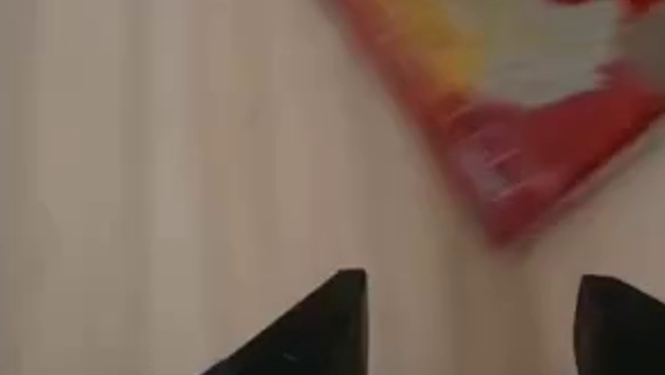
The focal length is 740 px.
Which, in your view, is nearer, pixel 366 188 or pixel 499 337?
pixel 499 337

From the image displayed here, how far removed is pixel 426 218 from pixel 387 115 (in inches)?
1.60

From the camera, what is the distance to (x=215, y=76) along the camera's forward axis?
298 millimetres

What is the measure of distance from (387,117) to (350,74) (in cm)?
2.4

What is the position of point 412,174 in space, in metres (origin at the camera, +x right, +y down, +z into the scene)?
(0.027, -0.004, 0.247)

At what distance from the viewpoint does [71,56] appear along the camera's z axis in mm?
338

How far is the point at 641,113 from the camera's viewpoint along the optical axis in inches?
8.33

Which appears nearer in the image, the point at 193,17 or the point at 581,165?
the point at 581,165

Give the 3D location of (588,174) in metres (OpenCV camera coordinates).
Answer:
(0.078, -0.004, 0.219)

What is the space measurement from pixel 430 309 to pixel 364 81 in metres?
0.086

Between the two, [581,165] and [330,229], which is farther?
[330,229]

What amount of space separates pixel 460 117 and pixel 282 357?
17.6 cm

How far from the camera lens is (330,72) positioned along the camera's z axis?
0.274 m

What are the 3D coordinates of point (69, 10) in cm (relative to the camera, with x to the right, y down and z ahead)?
(-11.7, -8.0, 34.7)

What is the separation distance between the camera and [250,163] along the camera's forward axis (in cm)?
27.9

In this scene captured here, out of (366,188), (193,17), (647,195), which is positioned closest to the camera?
(647,195)

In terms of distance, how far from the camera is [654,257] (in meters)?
0.205

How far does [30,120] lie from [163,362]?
134 mm

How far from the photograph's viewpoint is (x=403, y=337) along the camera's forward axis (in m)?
0.235

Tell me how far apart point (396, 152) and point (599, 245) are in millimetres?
76

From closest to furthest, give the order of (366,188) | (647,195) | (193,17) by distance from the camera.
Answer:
(647,195)
(366,188)
(193,17)

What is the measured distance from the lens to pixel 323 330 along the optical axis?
0.083 meters

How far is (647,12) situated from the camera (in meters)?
0.217
